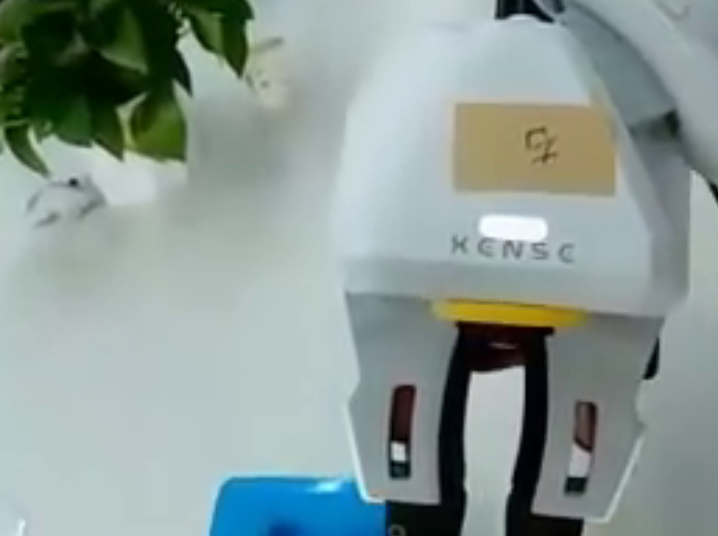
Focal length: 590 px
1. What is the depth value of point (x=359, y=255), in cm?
9.6
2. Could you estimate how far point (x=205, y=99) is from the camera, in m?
0.869
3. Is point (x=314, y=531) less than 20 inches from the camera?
Yes
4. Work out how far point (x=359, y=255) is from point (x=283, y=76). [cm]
70.8
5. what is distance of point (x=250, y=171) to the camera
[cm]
65.0
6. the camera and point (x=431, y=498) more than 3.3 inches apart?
Yes
